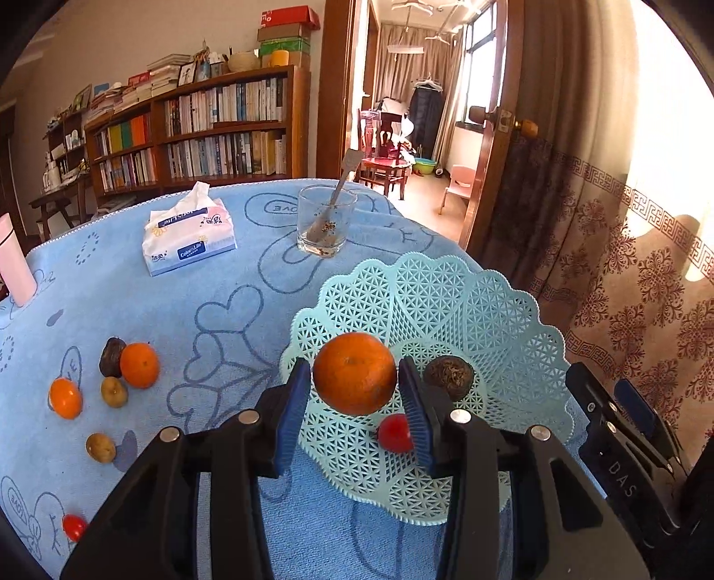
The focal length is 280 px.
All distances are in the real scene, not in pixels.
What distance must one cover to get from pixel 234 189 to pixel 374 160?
8.366ft

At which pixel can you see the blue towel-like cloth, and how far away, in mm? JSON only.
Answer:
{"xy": [215, 286], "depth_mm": 281}

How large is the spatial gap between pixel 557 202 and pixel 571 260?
0.211 m

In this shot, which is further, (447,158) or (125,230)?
(447,158)

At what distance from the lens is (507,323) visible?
0.218 metres

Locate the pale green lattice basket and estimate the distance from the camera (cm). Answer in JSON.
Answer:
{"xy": [500, 312], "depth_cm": 22.3}

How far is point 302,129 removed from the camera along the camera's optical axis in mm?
1085

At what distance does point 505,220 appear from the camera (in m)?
0.890

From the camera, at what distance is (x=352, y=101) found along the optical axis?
118.6 centimetres

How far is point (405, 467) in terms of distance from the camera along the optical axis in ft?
0.517

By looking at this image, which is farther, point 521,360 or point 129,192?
point 129,192

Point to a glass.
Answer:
(325,220)

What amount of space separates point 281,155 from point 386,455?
1225mm

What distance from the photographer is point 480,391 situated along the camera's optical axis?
0.205 meters

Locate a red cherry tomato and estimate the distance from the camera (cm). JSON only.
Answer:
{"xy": [393, 432], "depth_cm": 16.3}

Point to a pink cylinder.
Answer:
[15, 263]

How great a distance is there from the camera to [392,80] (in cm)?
372.1

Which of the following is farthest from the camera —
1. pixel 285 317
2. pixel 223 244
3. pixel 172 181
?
pixel 172 181

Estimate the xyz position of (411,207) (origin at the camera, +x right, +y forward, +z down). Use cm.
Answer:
(59.7, 270.2, -90.0)

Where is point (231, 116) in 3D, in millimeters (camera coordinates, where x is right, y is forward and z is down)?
(-573, 998, -836)

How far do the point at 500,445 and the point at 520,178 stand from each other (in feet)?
3.329

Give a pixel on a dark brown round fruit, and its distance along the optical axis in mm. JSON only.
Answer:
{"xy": [448, 374], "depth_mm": 190}

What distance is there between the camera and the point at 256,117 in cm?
100.3
